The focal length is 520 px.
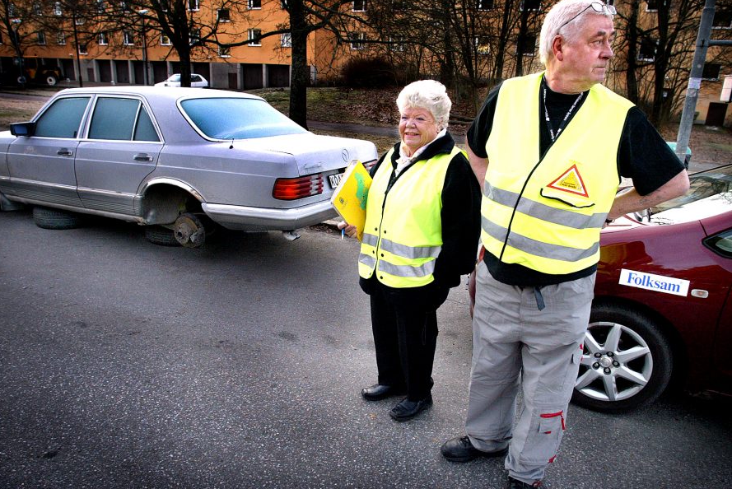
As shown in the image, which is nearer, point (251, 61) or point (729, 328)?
point (729, 328)

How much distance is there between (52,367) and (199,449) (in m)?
1.34

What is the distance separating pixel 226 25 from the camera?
117 ft

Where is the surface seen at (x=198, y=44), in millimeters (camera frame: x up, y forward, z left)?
(5417, 14143, 4516)

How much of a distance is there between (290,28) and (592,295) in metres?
12.8

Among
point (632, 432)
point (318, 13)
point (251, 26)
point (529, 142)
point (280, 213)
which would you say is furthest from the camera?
point (251, 26)

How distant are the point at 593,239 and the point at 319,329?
232 centimetres

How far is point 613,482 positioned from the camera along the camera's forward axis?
2.41m

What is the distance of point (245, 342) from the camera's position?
363 cm

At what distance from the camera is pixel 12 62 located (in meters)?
47.7

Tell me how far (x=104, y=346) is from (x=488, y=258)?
272cm

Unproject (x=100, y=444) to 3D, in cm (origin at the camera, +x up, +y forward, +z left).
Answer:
(-99, 258, 131)

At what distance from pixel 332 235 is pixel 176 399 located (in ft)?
11.5

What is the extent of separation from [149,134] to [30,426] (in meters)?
3.23

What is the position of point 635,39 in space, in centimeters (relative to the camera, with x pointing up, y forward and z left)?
(749, 1915, -986)

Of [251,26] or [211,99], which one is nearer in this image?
[211,99]

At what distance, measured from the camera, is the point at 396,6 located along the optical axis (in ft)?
41.1

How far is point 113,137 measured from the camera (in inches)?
214

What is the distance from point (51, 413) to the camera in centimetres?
281

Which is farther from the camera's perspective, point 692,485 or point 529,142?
point 692,485

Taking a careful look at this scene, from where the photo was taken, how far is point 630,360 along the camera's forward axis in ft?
9.05

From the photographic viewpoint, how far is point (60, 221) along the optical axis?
6166mm

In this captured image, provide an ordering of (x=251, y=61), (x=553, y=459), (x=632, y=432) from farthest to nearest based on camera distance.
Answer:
1. (x=251, y=61)
2. (x=632, y=432)
3. (x=553, y=459)
